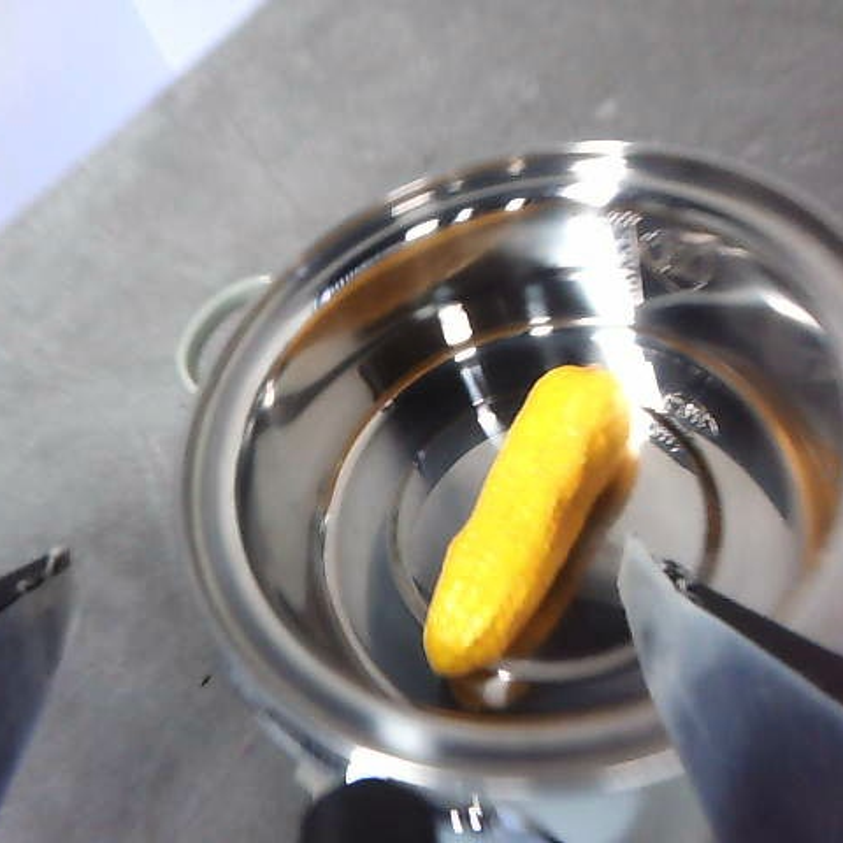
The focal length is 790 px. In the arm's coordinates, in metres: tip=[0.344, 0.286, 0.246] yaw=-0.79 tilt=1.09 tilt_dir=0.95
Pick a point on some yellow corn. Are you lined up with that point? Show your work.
Yellow corn: at (527, 517)
Where the gripper would land if it went straight down: (462, 744)
Gap right in the image ≈ 0.024 m
Gap up in the image ≈ 0.086 m
Image right, in the arm's axes = (cos(yaw), sin(yaw)) = (cos(-0.79), sin(-0.79)) = (0.704, -0.710)
Image up, in the arm's axes = (-sin(yaw), cos(yaw)) = (0.710, 0.704)
Move = gap right · image right + gap up · image up = 0.024 · (0.704, -0.710) + 0.086 · (0.710, 0.704) = (0.078, 0.044) m
New position = tip + move = (0.344, 0.286) + (0.078, 0.044) = (0.422, 0.330) m
Length of the move = √(0.078² + 0.044²) = 0.090 m
Lined up (within 0.02 m)? 0.090 ≥ 0.02, so no
